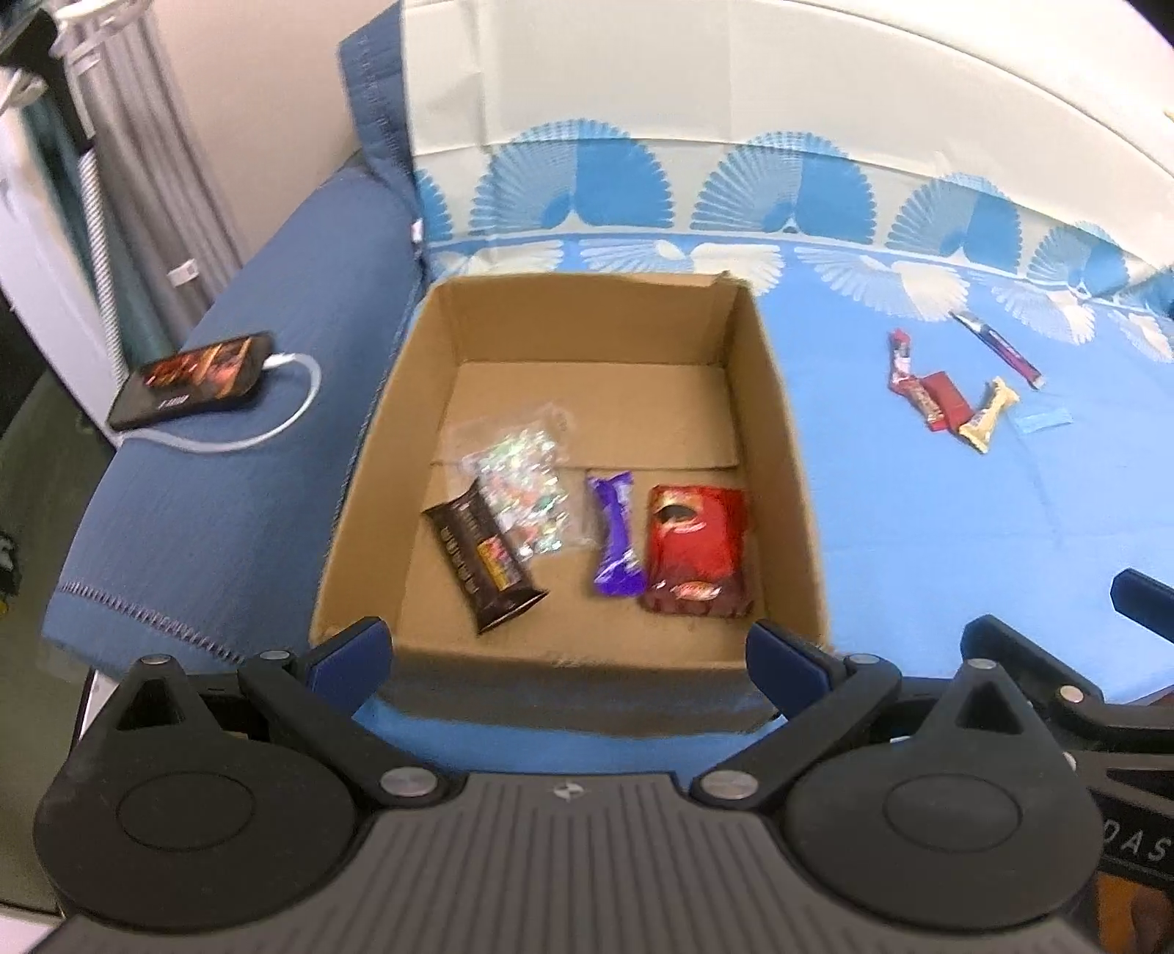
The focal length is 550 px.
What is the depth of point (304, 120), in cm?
69.0
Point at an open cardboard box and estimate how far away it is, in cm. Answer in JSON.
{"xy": [777, 409], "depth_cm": 35.6}
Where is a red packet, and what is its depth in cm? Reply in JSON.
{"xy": [698, 546], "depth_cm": 38.6}
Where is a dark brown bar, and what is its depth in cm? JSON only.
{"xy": [483, 561], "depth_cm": 37.7}
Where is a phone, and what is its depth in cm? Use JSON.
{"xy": [191, 377], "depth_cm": 34.8}
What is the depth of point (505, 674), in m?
0.273
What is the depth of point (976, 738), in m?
0.058
